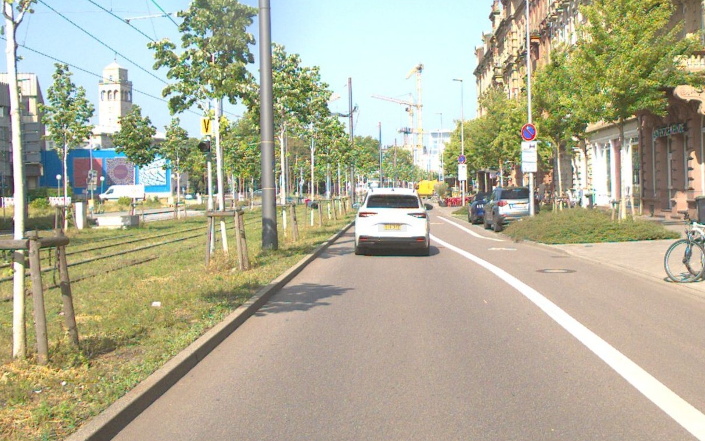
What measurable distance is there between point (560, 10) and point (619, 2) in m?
35.4

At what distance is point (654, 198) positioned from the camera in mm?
39380

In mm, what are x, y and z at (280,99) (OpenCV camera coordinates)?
(-2072, -3323, 27122)

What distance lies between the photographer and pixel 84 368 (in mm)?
7865

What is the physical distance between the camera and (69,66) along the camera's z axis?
38043 mm

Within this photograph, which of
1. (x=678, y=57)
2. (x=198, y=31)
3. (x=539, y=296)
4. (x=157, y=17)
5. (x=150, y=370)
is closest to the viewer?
(x=150, y=370)

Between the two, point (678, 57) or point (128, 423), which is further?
point (678, 57)

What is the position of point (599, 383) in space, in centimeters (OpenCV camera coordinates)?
(198, 125, 745)

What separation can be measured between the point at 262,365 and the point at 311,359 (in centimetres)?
50

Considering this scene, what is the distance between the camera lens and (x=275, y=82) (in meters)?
27.5

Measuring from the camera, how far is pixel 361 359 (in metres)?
8.62

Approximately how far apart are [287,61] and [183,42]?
1018 centimetres

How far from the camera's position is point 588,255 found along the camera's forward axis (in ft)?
70.1

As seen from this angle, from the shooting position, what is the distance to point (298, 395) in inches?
281

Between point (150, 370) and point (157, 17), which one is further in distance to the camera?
point (157, 17)

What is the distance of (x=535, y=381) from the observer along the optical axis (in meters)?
7.64

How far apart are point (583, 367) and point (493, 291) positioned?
6.00 metres

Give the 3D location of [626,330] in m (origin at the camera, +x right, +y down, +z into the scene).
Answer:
(3.01, 1.15, 10.17)

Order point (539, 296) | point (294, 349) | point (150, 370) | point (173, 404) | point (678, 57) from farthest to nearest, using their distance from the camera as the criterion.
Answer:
point (678, 57)
point (539, 296)
point (294, 349)
point (150, 370)
point (173, 404)

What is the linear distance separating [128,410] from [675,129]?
32.9 metres

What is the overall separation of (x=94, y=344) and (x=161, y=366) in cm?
143

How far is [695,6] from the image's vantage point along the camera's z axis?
33.9m

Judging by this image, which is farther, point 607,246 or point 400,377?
point 607,246
